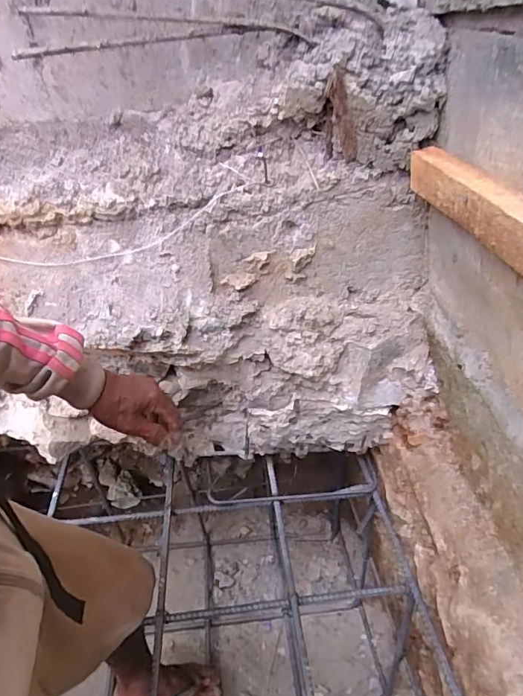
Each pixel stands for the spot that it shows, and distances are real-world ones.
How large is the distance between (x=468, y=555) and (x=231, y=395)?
0.443 meters

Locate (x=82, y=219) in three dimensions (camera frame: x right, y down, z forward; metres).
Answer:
(-0.261, -0.188, 0.661)

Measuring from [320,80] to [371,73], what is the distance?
66 mm

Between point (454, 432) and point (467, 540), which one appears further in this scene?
point (454, 432)

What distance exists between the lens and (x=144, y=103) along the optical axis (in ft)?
2.220

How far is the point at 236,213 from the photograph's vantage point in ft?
2.229

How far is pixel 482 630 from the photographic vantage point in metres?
0.607

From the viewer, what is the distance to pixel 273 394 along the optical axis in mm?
831

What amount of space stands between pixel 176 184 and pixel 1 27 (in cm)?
29.3

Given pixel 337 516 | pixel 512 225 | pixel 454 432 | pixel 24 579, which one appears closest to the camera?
pixel 24 579

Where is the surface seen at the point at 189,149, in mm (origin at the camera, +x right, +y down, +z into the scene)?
(-104, -285, 653)

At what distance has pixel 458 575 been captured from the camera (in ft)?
2.300

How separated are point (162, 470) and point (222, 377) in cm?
74.7

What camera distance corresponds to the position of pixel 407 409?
32.69 inches

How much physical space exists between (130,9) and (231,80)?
0.516 ft

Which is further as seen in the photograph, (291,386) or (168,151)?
(291,386)

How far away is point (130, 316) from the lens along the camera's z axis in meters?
0.722

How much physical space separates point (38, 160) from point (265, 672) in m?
1.240

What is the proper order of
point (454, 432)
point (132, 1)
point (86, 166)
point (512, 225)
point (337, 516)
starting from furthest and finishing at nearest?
point (337, 516) → point (454, 432) → point (86, 166) → point (132, 1) → point (512, 225)

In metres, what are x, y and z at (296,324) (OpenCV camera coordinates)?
(0.057, -0.040, 0.762)

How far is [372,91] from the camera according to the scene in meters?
0.607

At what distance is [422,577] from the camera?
0.829 metres

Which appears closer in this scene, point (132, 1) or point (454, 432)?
point (132, 1)
